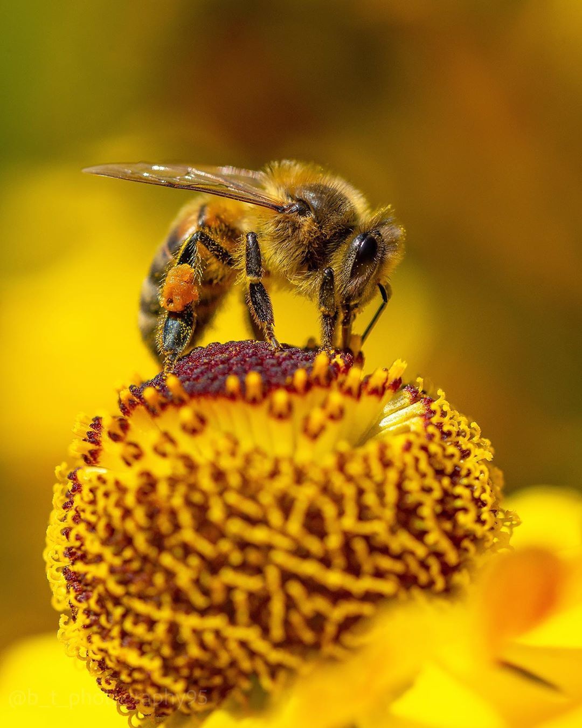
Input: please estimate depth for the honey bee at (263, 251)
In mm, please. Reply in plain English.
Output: The distance between the lens and the honey bee at (263, 251) is 60 millimetres.
